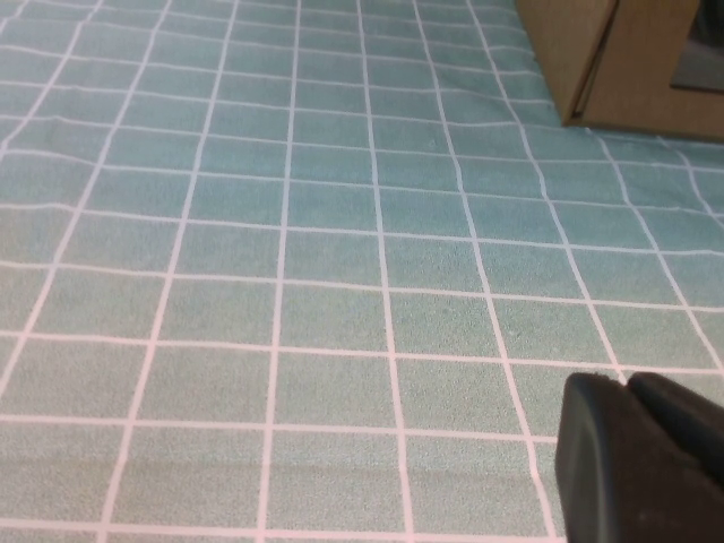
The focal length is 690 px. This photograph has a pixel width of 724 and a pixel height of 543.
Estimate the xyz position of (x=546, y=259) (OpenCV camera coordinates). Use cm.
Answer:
(8.6, -0.9, 32.4)

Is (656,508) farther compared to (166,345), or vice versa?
(166,345)

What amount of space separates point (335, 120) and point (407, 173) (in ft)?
0.209

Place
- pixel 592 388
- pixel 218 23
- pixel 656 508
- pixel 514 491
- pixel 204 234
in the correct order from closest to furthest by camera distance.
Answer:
1. pixel 656 508
2. pixel 592 388
3. pixel 514 491
4. pixel 204 234
5. pixel 218 23

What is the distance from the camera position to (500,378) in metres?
0.267

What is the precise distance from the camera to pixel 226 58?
0.445 meters

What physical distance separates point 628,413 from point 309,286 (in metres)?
0.205

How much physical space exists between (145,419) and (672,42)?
1.097 feet

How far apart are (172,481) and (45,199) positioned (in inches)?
6.54

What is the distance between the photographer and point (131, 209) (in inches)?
12.64

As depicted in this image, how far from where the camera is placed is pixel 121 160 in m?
0.350

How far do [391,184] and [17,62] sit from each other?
0.242m

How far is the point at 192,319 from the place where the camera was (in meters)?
0.273

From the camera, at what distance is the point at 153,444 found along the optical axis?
0.230 meters

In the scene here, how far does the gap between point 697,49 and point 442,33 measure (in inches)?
7.33

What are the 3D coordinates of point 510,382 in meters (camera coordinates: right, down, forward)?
(0.056, 0.040, 0.265)

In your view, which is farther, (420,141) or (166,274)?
(420,141)

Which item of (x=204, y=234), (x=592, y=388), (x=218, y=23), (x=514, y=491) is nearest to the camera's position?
(x=592, y=388)

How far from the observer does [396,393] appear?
10.08 inches

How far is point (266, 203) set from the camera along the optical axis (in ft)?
1.101

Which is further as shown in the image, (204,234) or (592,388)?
(204,234)

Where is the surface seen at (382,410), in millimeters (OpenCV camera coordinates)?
(7, 48, 250)

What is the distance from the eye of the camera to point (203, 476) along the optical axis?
22.3 cm
